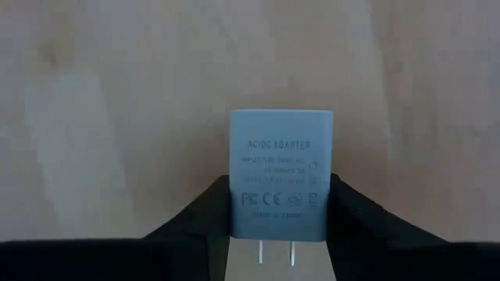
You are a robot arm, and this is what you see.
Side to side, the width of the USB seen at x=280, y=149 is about 3.4 cm.
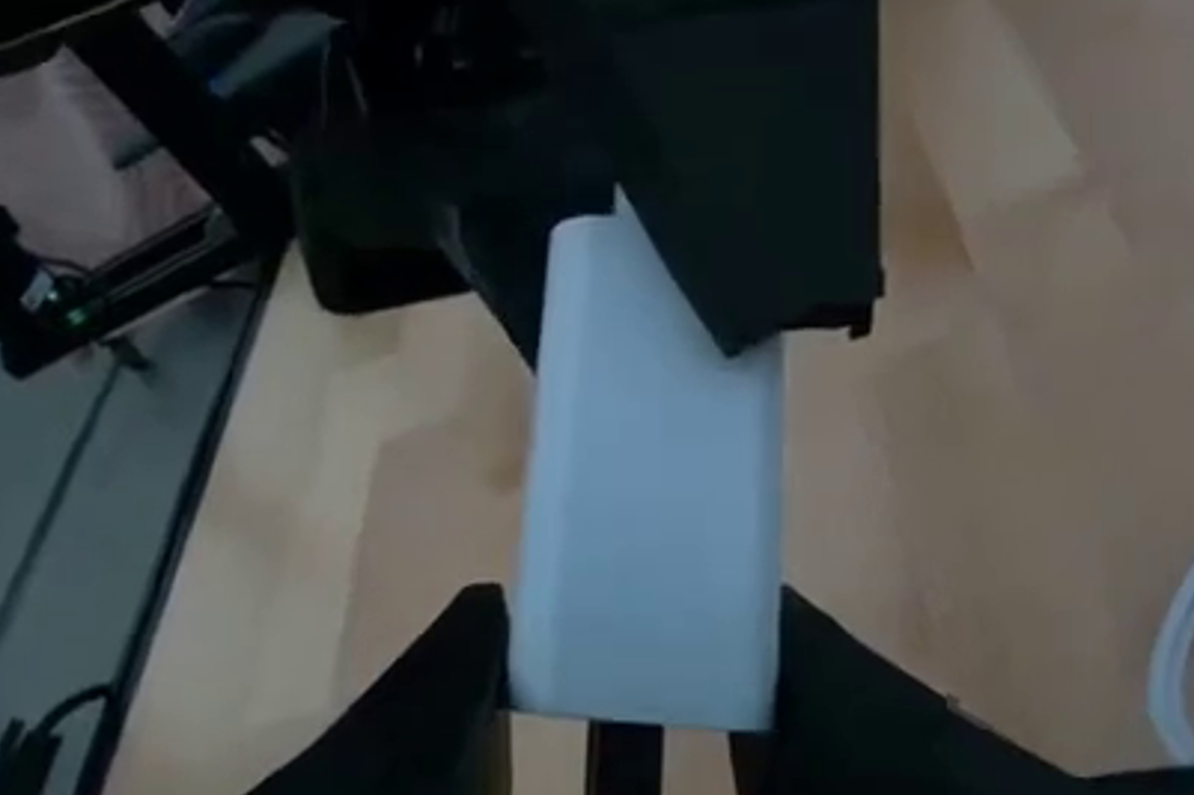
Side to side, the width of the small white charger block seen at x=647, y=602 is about 2.2 cm.
